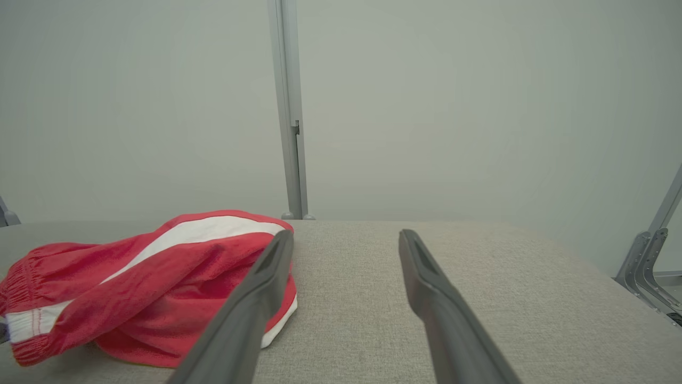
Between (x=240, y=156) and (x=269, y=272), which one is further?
(x=240, y=156)

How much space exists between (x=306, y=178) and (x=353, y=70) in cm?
29.1

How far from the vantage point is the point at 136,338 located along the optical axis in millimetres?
196

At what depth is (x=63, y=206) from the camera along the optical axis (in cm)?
79.7

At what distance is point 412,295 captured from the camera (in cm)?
8.5

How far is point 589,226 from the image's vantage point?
730 millimetres

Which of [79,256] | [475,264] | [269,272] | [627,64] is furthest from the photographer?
[627,64]

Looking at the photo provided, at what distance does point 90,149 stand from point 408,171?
89.0cm

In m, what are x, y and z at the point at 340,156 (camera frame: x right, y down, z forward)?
(-0.001, -0.149, 0.693)

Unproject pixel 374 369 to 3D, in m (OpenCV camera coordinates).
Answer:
(0.025, 0.119, 0.197)

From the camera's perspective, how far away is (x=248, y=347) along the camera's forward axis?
0.209 ft

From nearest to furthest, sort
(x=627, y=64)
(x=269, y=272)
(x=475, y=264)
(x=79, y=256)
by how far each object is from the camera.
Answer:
1. (x=269, y=272)
2. (x=79, y=256)
3. (x=475, y=264)
4. (x=627, y=64)

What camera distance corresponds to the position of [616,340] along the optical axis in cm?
22.3

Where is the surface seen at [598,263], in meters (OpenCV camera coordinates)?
(0.791, 0.156, 0.777)

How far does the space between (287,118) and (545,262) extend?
0.61 m

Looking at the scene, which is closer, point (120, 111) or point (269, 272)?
point (269, 272)

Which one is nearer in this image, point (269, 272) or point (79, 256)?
point (269, 272)

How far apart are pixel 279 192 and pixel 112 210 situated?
54.0cm

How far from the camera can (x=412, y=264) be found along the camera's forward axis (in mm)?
86

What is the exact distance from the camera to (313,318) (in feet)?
0.79

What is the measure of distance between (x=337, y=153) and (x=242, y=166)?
0.879 feet

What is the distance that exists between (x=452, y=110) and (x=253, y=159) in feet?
1.74

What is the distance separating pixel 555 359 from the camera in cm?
20.6
